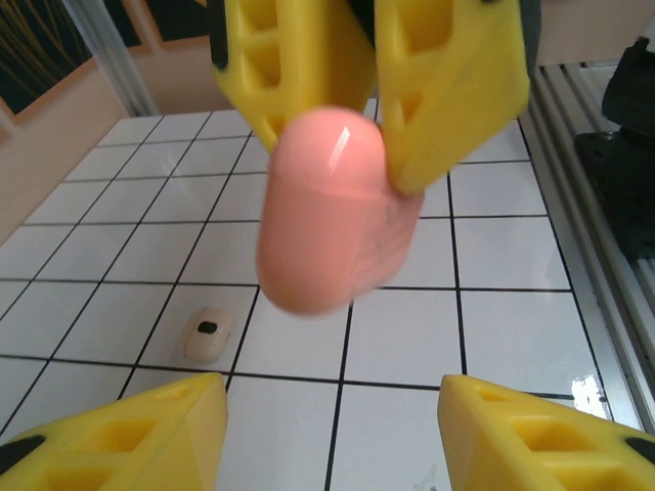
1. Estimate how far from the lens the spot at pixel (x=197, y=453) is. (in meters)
0.075 m
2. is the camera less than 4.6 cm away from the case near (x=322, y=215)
no
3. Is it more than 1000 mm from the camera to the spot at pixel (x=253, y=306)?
no
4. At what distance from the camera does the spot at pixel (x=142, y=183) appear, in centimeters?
60.7 cm
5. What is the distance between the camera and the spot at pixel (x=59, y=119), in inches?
25.6 in
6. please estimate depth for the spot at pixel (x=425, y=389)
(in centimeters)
32.4 cm
